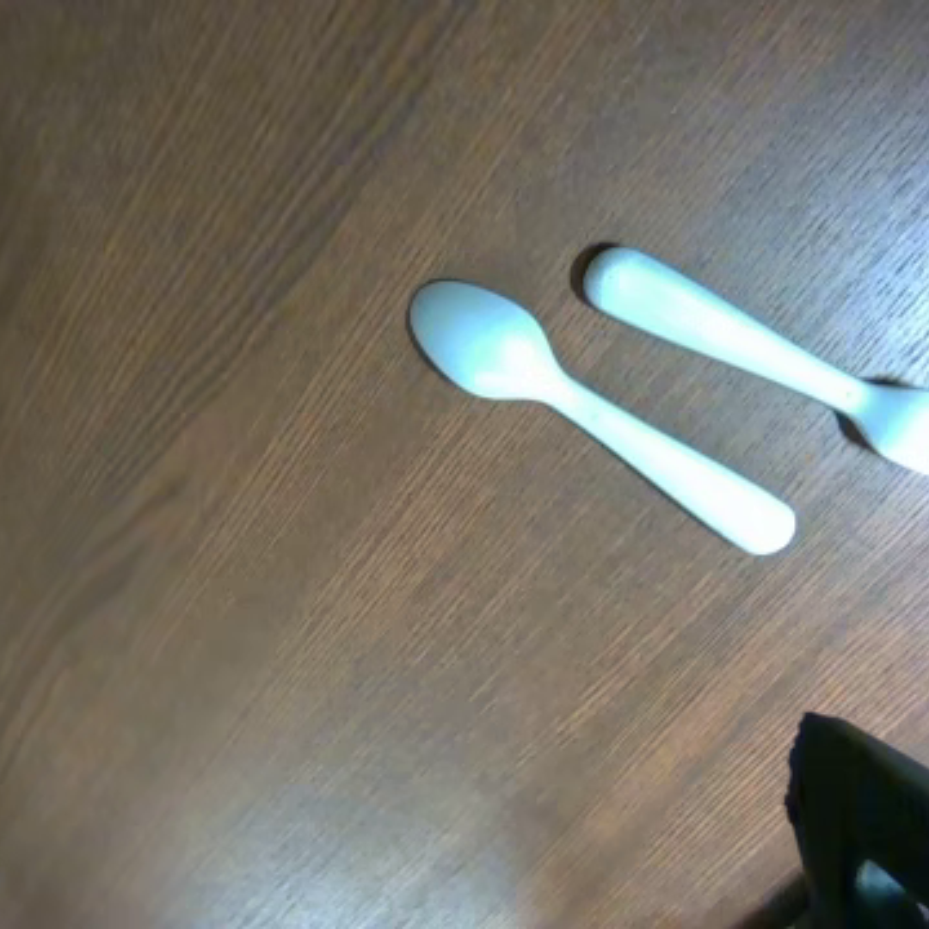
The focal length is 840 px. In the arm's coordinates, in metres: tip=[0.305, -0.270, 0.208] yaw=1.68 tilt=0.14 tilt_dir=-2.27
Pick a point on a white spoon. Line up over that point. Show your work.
White spoon: pixel (481, 336)
Going straight down, the gripper lands at: (406, 365)
Offset right in the image ≈ 0.025 m
Offset up in the image ≈ 0.012 m
Image right, in the arm's axes = (cos(yaw), sin(yaw)) = (cos(1.68), sin(1.68)) = (-0.109, 0.994)
Image up, in the arm's axes = (-sin(yaw), cos(yaw)) = (-0.994, -0.109)
Move = offset right × image right + offset up × image up = 0.025 × (-0.109, 0.994) + 0.012 × (-0.994, -0.109) = (-0.015, 0.024) m
Goal = tip + move = (0.305, -0.270) + (-0.015, 0.024) = (0.290, -0.246) m
Distance to move = √((-0.015)² + 0.024²) = 0.028 m
Lined up before moving (within 0.02 m)? 0.028 ≥ 0.02, so no
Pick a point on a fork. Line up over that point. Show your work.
Fork: pixel (927, 434)
Going straight down, the gripper lands at: (406, 365)
Offset right in the image ≈ 0.175 m
Offset up in the image ≈ -0.017 m
Image right, in the arm's axes = (cos(yaw), sin(yaw)) = (cos(1.68), sin(1.68)) = (-0.109, 0.994)
Image up, in the arm's axes = (-sin(yaw), cos(yaw)) = (-0.994, -0.109)
Move = offset right × image right + offset up × image up = 0.175 × (-0.109, 0.994) + (-0.017) × (-0.994, -0.109) = (-0.002, 0.176) m
Goal = tip + move = (0.305, -0.270) + (-0.002, 0.176) = (0.303, -0.094) m
Distance to move = √((-0.002)² + 0.176²) = 0.176 m
Lined up before moving (within 0.02 m)? 0.176 ≥ 0.02, so no
